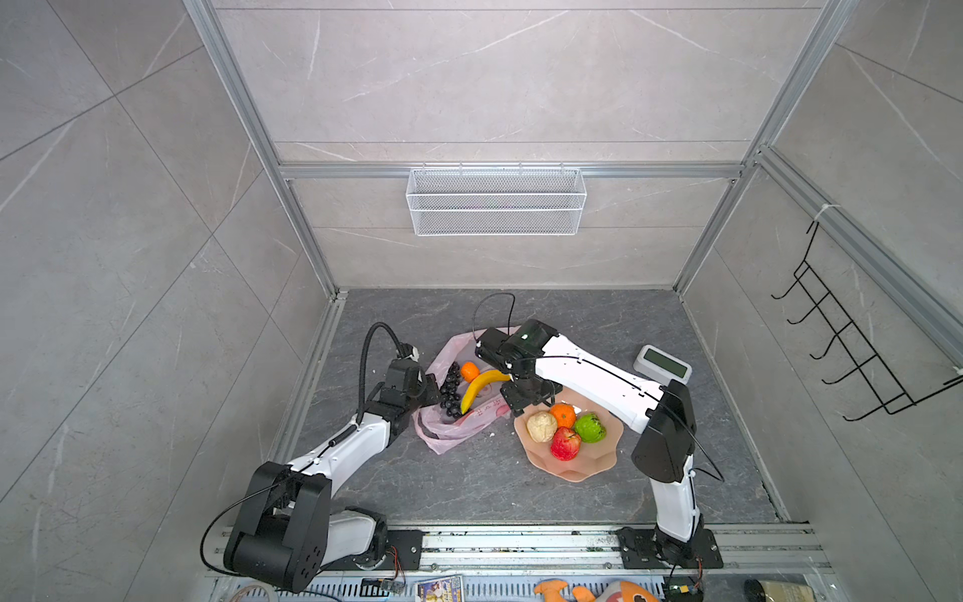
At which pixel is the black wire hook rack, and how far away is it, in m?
(867, 359), 0.636 m
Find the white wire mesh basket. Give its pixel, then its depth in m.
(439, 205), 0.901 m
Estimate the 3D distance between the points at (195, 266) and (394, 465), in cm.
58.1
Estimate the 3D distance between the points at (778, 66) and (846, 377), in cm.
65.9
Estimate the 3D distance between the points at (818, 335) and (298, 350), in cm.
127.9
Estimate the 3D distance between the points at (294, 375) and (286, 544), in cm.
74.4
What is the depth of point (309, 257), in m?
1.122
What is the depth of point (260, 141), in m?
0.859
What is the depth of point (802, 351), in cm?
80.9
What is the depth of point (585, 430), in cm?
84.5
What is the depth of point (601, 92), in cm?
81.1
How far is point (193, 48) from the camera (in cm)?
69.7
